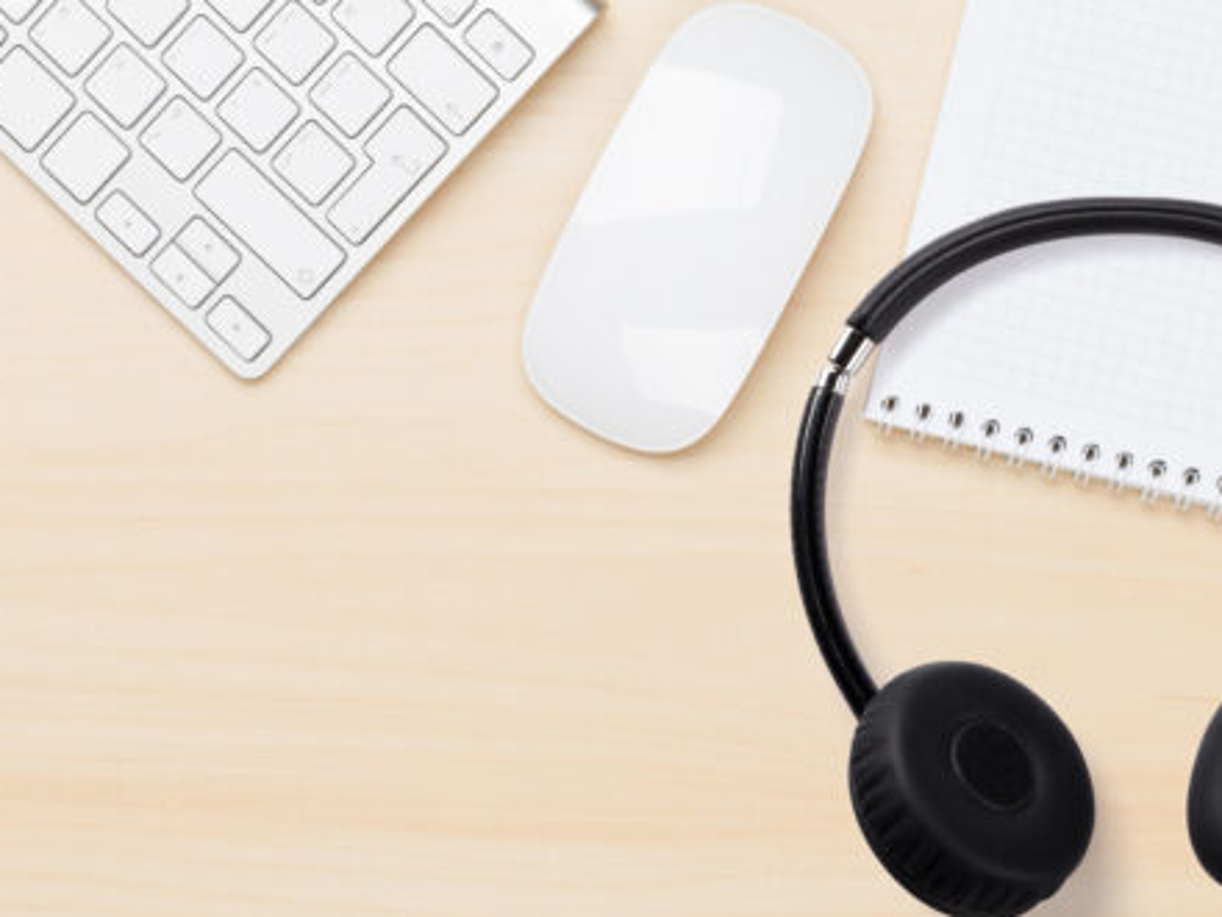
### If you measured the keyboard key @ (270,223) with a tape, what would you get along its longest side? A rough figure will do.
around 4 centimeters

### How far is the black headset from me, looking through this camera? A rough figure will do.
About 58 centimeters from the camera.

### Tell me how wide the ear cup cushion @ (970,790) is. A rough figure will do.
Looks like 6 centimeters.

